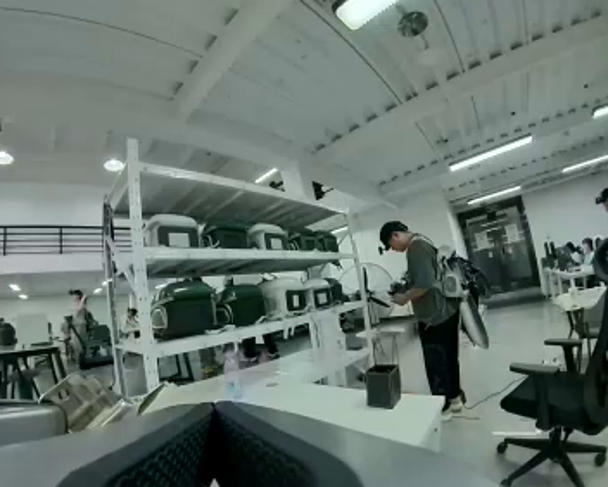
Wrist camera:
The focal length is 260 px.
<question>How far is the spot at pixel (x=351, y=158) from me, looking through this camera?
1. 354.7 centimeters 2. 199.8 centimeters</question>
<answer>1. 354.7 centimeters</answer>
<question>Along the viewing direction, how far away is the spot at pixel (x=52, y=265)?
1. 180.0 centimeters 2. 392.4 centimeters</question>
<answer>2. 392.4 centimeters</answer>
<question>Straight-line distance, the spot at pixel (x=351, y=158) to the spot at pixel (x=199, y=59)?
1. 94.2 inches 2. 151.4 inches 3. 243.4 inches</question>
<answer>1. 94.2 inches</answer>
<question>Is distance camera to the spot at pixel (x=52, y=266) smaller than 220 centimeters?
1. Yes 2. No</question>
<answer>2. No</answer>
